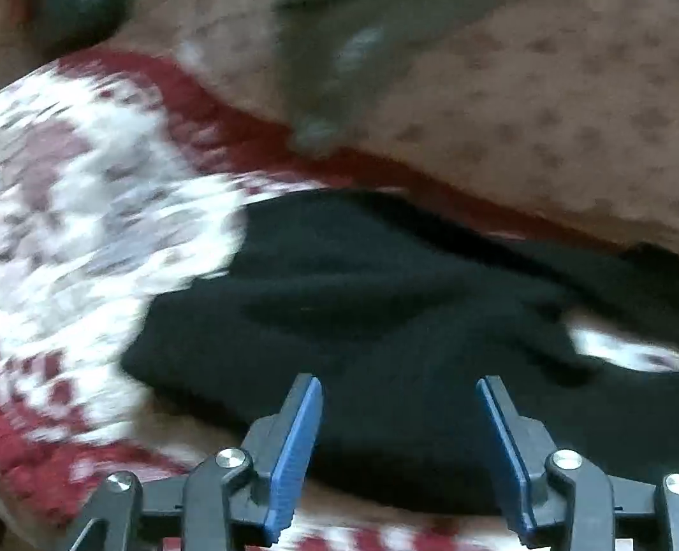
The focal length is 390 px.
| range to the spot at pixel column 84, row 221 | 13.3 inches. |
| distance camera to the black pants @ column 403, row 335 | 9.1 inches. |
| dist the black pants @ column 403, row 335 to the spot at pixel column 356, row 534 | 4.7 inches. |
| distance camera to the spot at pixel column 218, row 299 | 8.6 inches. |
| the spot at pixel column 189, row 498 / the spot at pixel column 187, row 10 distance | 28.3 inches. |
